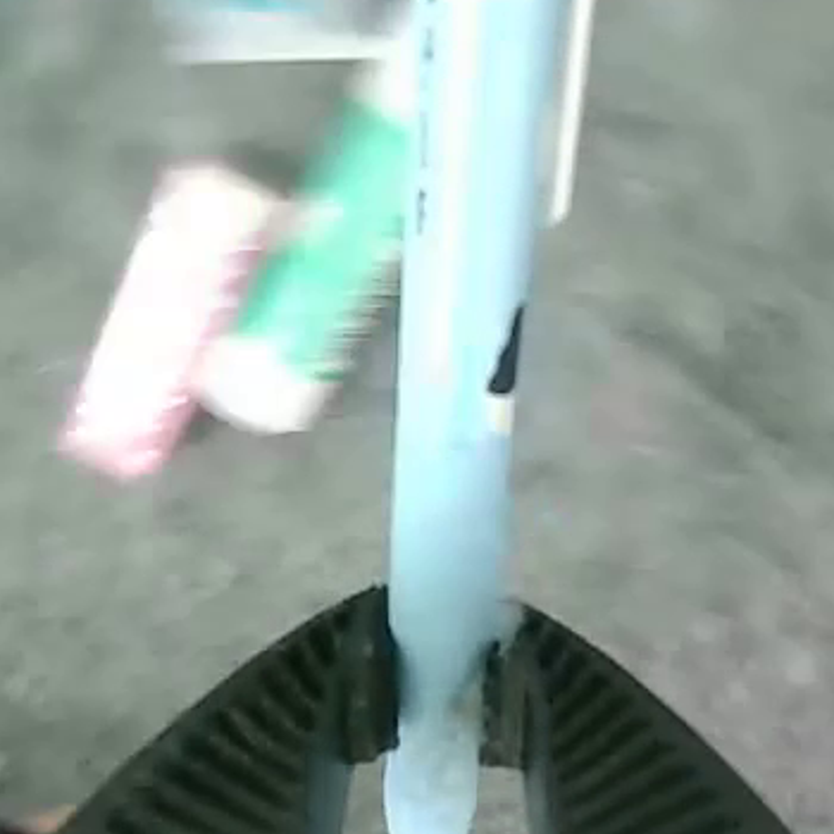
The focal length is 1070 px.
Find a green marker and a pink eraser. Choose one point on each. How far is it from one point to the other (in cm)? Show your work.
Green marker: at (270, 370), depth ≈ 18.8 cm
Pink eraser: at (201, 239), depth ≈ 18.0 cm
Offset in the image plane ≈ 2.3 cm
Depth offset = 18.8 - 18.0 = 0.8 cm
Straight-line distance = √(offset in the image plane² + depth offset²) = √(2.3² + 0.8²) = 2.4 cm
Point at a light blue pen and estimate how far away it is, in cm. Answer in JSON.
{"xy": [444, 601], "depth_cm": 12.3}
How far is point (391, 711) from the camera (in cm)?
12.6
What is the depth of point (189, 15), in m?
0.180
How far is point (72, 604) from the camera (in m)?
0.226
